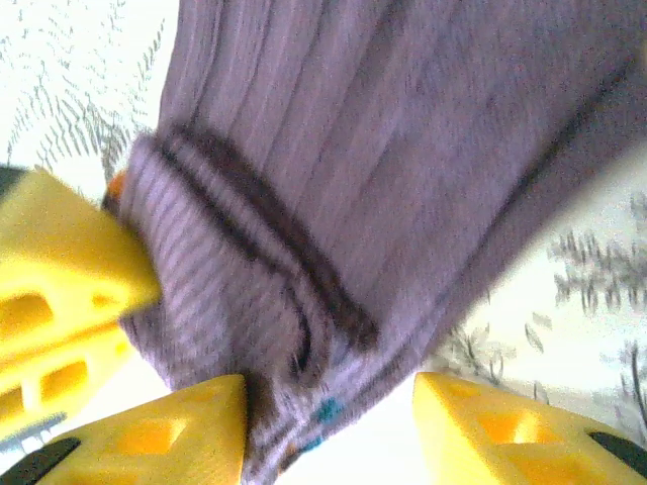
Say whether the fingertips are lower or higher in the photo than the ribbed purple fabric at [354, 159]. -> lower
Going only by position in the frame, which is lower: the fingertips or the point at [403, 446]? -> the point at [403, 446]
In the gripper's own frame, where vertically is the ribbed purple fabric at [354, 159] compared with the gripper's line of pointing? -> 2 inches up
